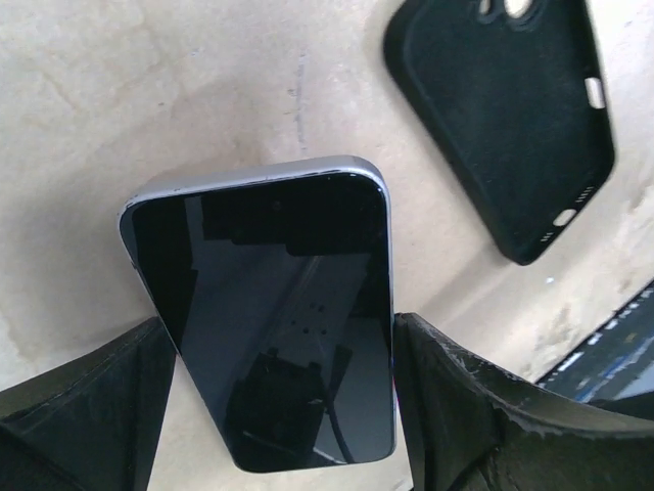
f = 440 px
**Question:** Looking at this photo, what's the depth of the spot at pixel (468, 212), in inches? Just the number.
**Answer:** 8.0

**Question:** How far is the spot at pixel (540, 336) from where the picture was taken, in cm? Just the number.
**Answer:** 29.6

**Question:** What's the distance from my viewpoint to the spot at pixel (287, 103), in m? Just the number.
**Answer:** 0.137

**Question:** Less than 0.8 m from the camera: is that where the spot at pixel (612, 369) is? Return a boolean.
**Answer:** true

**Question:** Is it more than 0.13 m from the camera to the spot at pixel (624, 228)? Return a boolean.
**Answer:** true

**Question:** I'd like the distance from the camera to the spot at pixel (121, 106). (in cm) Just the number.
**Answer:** 11.3

